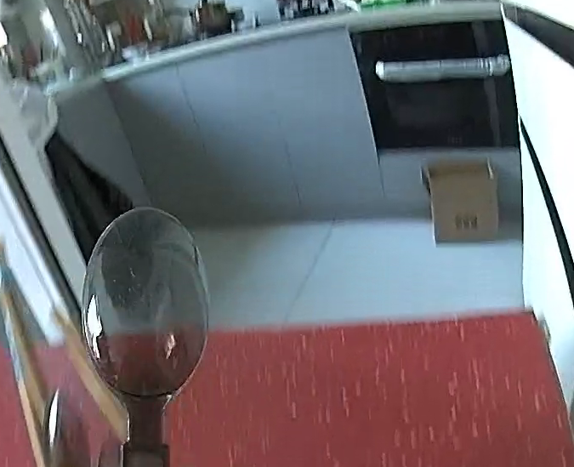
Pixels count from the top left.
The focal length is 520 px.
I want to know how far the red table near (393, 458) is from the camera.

~1.2 ft

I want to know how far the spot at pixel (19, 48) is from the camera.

~6.8 ft

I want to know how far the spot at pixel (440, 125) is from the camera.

~5.7 ft

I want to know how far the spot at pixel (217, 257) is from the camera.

~6.5 ft

